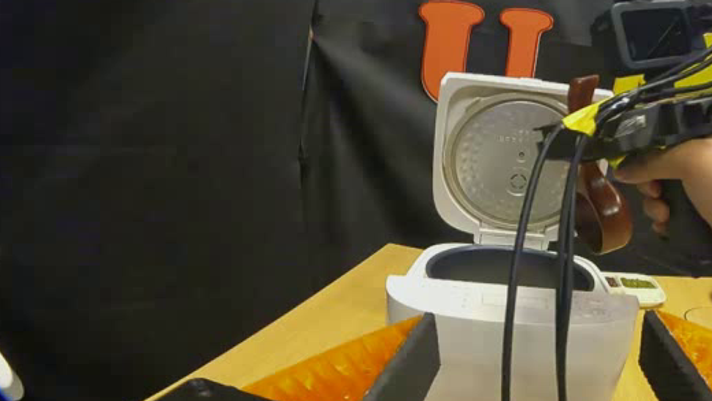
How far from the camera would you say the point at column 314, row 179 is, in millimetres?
Looks like 1077 mm.

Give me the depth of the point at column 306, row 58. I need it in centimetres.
100.0 cm or so.

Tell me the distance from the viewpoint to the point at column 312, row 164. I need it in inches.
That's 42.1 in.

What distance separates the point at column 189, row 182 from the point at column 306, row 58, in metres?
Roughly 0.429 m.

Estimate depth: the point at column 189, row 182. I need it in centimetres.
Its depth is about 84.2 cm.

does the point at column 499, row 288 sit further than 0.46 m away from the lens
No.

